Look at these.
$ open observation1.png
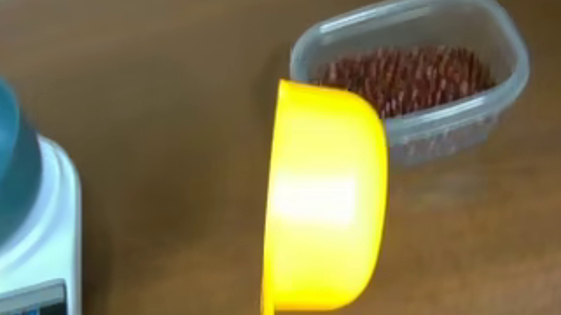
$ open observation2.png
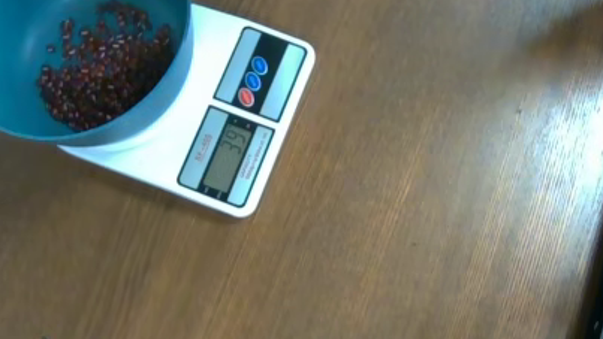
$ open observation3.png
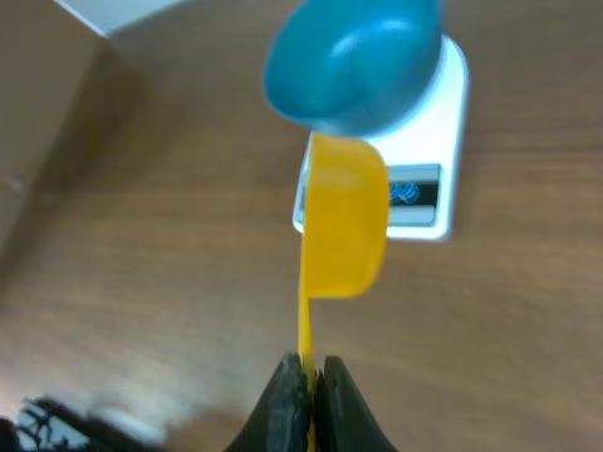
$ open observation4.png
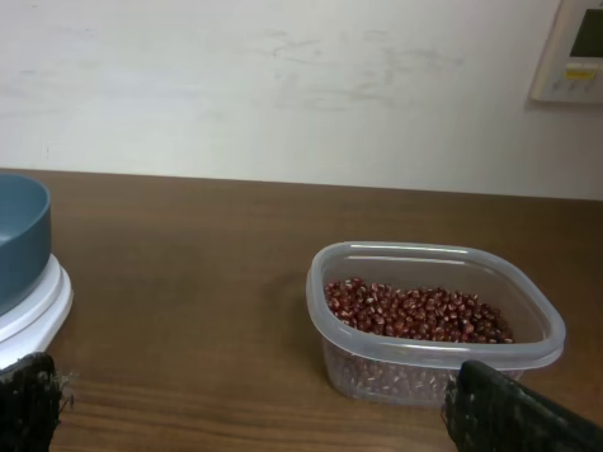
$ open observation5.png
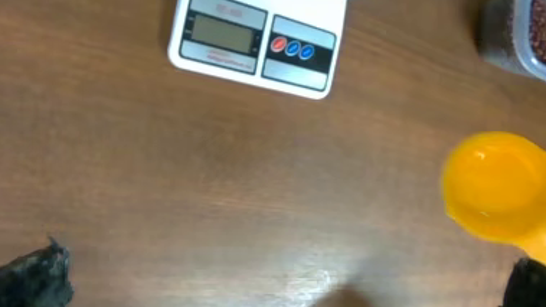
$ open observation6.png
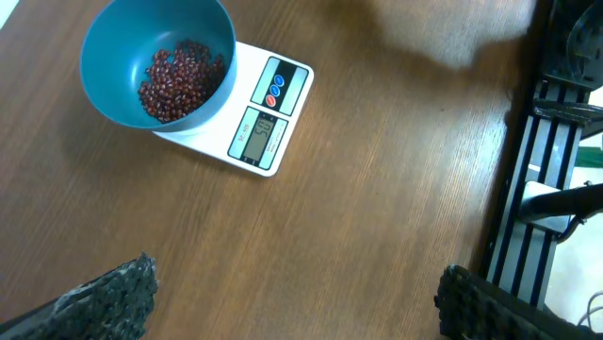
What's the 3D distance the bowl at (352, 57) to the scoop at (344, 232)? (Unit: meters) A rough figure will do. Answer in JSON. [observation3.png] {"estimate_m": 0.34}
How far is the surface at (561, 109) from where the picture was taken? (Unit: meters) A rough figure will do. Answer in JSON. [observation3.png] {"estimate_m": 0.32}
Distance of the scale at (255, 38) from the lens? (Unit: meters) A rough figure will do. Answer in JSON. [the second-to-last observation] {"estimate_m": 0.39}
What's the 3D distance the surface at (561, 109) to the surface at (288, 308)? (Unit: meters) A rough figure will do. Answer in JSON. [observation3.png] {"estimate_m": 0.29}
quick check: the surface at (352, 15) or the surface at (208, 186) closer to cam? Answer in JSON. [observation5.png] {"estimate": "surface at (208, 186)"}
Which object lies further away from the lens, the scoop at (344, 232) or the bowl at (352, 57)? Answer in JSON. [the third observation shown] {"estimate": "bowl"}
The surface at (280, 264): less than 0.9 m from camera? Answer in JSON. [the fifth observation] {"estimate": true}
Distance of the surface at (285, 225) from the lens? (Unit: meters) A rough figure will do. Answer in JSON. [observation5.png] {"estimate_m": 0.44}
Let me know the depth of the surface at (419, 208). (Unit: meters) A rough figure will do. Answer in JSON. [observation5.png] {"estimate_m": 0.52}
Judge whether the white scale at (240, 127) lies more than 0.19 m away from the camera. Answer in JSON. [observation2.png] {"estimate": true}
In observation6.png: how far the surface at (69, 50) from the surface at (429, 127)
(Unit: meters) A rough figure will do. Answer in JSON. {"estimate_m": 0.52}
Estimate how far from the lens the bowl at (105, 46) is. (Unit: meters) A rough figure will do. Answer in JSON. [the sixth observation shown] {"estimate_m": 0.34}
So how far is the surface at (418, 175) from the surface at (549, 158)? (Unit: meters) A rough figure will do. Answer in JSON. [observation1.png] {"estimate_m": 0.10}
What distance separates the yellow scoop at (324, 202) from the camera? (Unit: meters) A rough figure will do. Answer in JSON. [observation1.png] {"estimate_m": 0.12}
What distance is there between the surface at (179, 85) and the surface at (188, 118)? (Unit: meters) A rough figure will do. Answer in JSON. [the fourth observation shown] {"estimate_m": 0.05}
